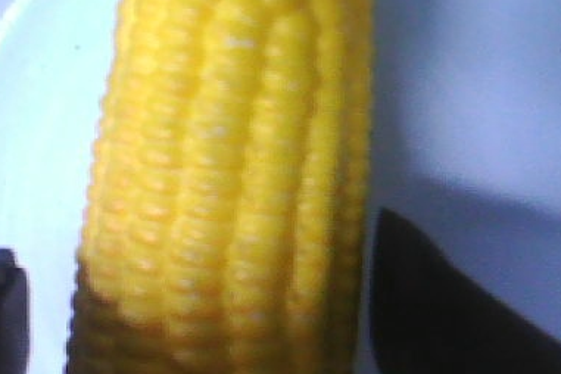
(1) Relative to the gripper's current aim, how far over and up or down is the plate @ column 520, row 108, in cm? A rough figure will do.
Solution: right by 6 centimetres; up by 2 centimetres
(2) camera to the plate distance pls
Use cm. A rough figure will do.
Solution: 13 centimetres
